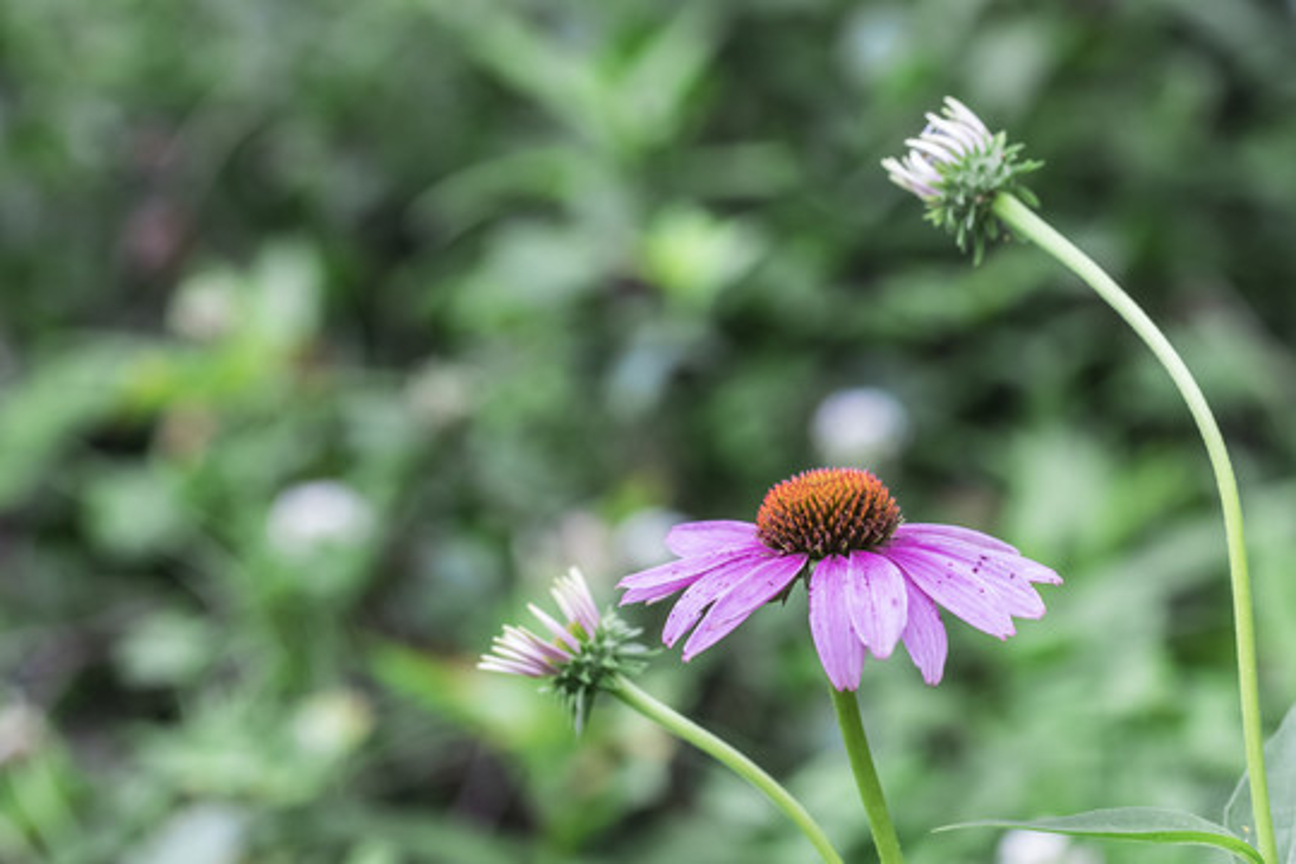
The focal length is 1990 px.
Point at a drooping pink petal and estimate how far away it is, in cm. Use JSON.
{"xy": [992, 572], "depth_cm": 40.3}
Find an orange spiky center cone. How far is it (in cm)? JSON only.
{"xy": [826, 512], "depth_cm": 41.8}
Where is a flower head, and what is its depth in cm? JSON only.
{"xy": [841, 574], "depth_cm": 40.2}
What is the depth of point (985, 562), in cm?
40.6
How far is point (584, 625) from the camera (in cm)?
41.1
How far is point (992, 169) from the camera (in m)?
0.416
